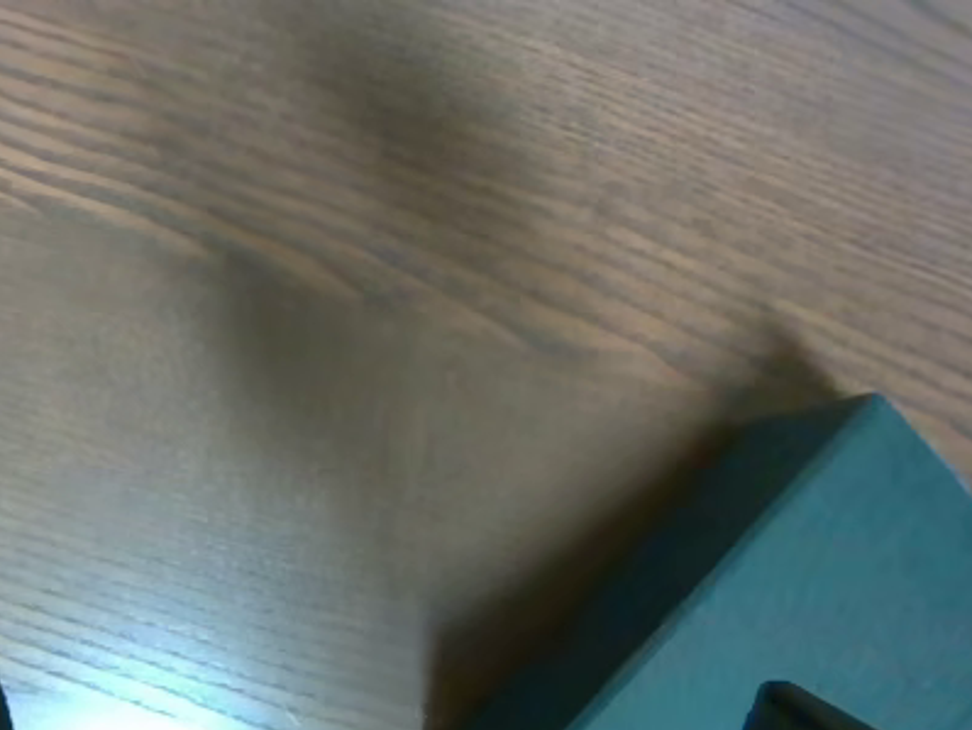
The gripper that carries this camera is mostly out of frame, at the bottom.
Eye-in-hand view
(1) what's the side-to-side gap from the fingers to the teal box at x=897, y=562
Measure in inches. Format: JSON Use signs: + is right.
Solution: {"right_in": 7.8}
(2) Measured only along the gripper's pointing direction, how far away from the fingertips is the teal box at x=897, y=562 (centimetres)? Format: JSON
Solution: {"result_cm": 17.5}
